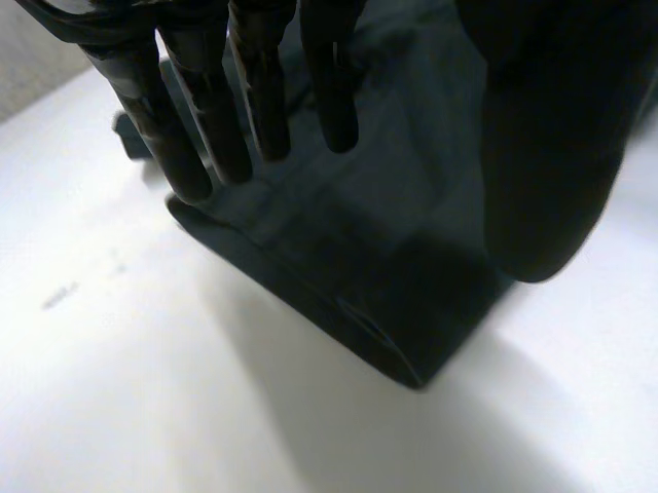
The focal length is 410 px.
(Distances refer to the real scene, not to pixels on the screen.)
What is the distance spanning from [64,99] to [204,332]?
60.1 centimetres

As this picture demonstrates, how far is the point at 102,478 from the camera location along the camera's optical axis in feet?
0.58

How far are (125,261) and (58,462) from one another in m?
0.13

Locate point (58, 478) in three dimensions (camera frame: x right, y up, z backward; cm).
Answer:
(-12.5, -10.6, -18.5)

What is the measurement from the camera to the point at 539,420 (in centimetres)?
14.8

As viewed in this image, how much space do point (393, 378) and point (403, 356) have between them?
0.01 metres

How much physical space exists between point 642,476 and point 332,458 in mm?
104

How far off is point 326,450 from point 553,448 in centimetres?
8.3

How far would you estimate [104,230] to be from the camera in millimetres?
312

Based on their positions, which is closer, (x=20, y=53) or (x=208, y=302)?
(x=208, y=302)

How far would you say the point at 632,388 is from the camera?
0.484 ft

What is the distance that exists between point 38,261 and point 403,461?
31.5 centimetres

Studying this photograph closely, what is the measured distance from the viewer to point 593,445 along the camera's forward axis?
0.14 m

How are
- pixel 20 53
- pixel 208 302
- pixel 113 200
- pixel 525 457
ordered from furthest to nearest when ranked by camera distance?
pixel 20 53, pixel 113 200, pixel 208 302, pixel 525 457

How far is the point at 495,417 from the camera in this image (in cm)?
15.3

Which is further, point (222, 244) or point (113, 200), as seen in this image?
point (113, 200)

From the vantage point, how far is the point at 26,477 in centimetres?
19.1

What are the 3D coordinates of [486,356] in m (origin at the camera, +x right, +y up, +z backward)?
(0.065, -0.045, -0.168)

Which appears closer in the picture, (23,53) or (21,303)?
(21,303)

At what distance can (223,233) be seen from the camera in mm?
258

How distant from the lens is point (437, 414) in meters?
0.16

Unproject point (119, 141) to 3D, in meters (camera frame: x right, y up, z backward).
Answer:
(-0.222, 0.115, -0.424)

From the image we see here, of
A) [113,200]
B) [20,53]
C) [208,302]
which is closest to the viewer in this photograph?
[208,302]
